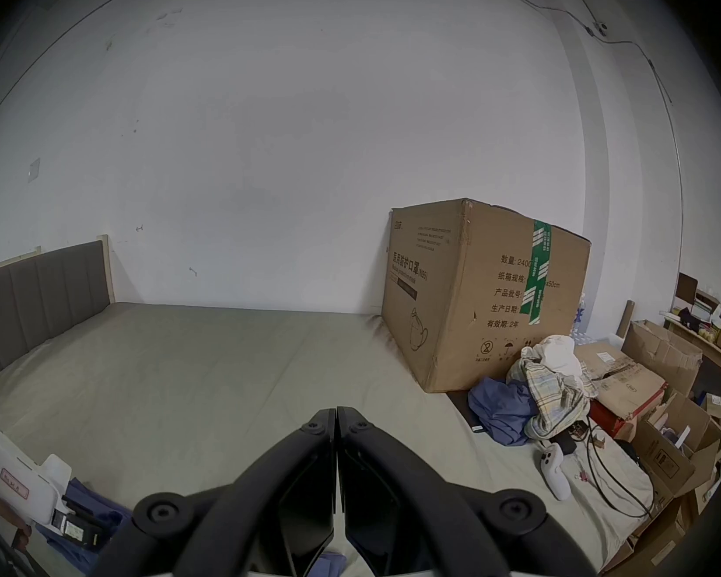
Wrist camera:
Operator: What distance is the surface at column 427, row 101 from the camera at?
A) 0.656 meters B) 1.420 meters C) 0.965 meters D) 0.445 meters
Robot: C)
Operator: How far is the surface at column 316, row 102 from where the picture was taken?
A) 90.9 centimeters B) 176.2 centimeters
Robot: A)
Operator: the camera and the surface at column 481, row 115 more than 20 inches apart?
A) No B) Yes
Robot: B)
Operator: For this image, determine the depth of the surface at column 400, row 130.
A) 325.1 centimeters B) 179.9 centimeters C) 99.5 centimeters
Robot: C)
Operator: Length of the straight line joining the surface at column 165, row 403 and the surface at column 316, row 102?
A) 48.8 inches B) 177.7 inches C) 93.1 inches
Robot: A)
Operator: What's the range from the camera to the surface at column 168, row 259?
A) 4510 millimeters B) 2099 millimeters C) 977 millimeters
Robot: C)
